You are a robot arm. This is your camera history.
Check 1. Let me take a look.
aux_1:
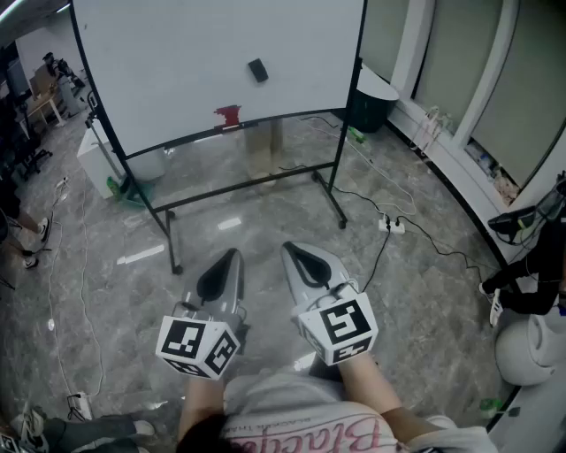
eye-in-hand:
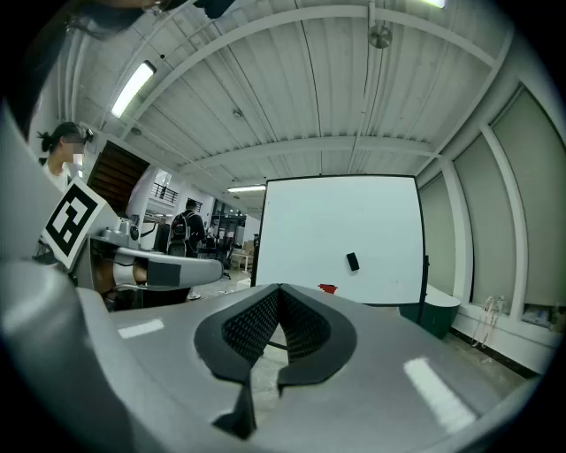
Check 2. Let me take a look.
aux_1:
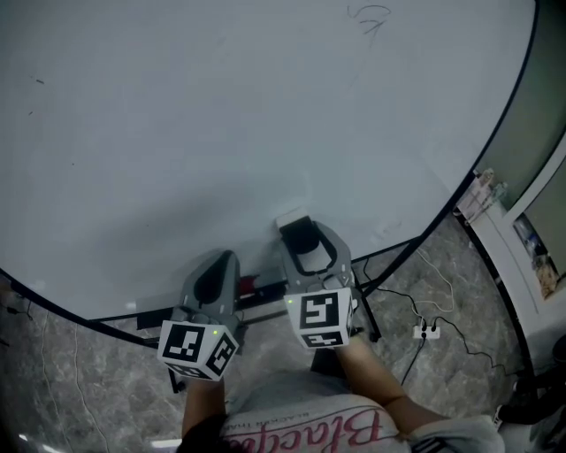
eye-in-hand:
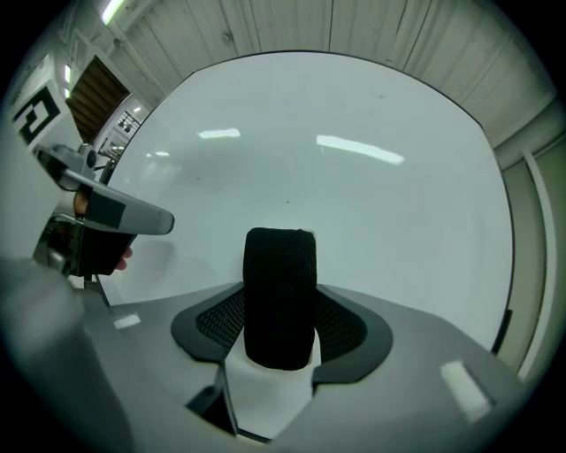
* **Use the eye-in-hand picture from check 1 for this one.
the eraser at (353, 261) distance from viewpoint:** 2 feet
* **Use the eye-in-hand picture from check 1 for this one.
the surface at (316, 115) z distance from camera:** 4 feet
